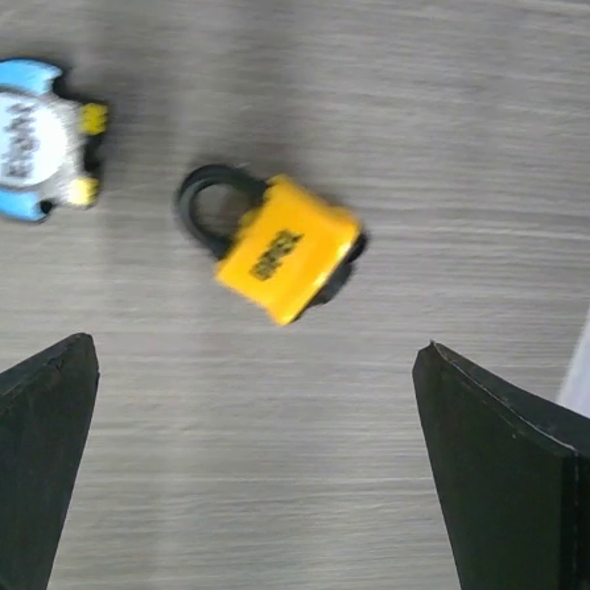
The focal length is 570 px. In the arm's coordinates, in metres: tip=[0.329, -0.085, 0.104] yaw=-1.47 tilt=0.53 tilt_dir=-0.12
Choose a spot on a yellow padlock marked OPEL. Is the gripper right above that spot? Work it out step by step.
Yellow padlock marked OPEL: at (292, 250)
Where the gripper would land: (234, 262)
Error right in the picture ~ 0.021 m
Error up in the picture ~ 0.006 m
Picture right, in the arm's axes = (cos(yaw), sin(yaw)) = (cos(-1.47), sin(-1.47)) = (0.101, -0.995)
Picture up, in the arm's axes = (-sin(yaw), cos(yaw)) = (0.995, 0.101)
Move = error right * picture right + error up * picture up = 0.021 * (0.101, -0.995) + 0.006 * (0.995, 0.101) = (0.008, -0.020) m
Goal = tip + move = (0.329, -0.085) + (0.008, -0.020) = (0.337, -0.105) m
Distance to move = sqrt(0.008**2 + (-0.020)**2) = 0.022 m
Lined up (within 0.02 m)? 0.022 >= 0.02, so no
